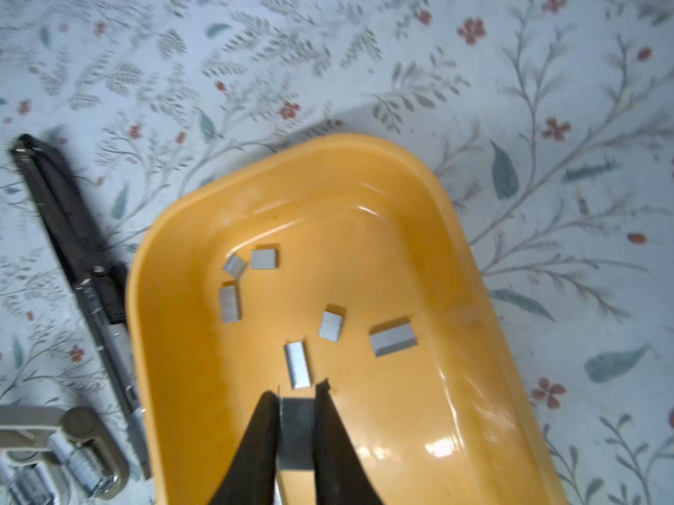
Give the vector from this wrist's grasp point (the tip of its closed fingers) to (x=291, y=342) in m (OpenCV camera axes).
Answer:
(-0.016, 0.008, 0.094)

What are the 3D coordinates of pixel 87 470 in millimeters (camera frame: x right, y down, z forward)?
(-177, 146, 181)

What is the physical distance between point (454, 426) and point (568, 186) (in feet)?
0.47

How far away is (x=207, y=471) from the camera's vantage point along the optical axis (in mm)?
150

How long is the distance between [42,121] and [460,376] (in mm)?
401

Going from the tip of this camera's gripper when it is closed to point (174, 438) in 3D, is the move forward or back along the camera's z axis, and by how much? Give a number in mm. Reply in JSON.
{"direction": "forward", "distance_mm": 42}

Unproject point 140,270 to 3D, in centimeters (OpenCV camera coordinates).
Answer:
(-10.4, 0.9, 13.7)

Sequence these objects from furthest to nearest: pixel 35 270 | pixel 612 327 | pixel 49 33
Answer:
1. pixel 49 33
2. pixel 35 270
3. pixel 612 327

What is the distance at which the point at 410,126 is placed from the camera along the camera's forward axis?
0.644 ft

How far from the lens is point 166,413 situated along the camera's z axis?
0.14m

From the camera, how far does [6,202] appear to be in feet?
0.75

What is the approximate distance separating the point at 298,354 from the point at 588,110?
0.22 m

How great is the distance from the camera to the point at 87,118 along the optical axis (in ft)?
0.74

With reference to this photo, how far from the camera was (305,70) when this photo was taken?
208 millimetres

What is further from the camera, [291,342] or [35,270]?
[35,270]

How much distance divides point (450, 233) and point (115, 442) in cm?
27.0

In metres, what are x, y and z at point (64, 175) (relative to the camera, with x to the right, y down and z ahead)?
(-0.235, -0.062, 0.211)

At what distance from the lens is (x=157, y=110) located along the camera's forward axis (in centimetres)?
21.9

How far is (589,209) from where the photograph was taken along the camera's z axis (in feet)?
0.60

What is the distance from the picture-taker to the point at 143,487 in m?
0.19

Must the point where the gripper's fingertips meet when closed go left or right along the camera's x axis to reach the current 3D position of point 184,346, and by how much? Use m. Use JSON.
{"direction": "left", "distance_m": 0.078}

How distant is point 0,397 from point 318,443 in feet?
1.09

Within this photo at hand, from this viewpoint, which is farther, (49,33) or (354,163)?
(49,33)

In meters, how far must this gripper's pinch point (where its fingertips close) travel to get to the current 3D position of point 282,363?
0.10

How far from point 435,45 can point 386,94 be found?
43mm

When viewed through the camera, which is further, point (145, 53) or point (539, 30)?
point (145, 53)

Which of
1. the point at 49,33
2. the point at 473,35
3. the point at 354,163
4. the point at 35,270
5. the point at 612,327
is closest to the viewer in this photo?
the point at 354,163
